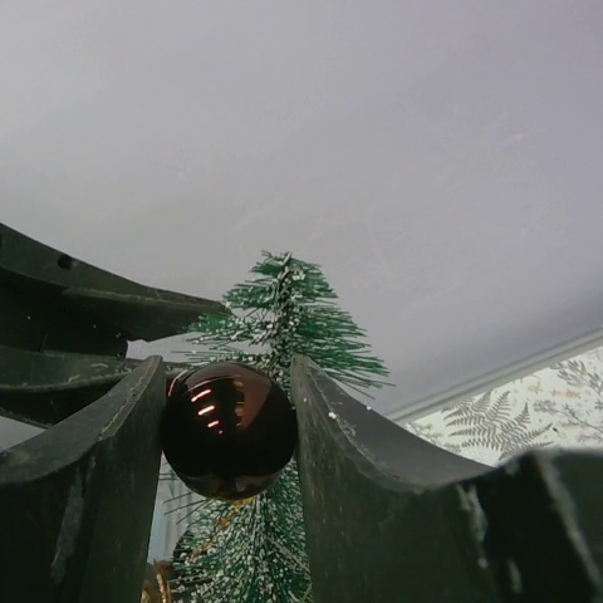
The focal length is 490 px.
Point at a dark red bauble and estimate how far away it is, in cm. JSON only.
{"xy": [230, 430], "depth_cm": 12.3}
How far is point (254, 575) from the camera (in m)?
0.189
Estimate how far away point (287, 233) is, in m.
0.626
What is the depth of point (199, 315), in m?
0.234
